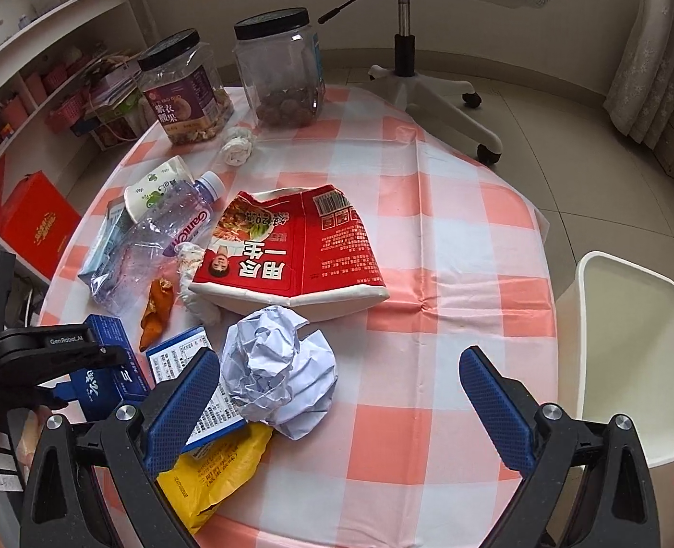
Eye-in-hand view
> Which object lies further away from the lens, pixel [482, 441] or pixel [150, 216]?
Pixel [150, 216]
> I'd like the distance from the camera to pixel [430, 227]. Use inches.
10.2 in
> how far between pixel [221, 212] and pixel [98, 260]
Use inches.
6.2 in
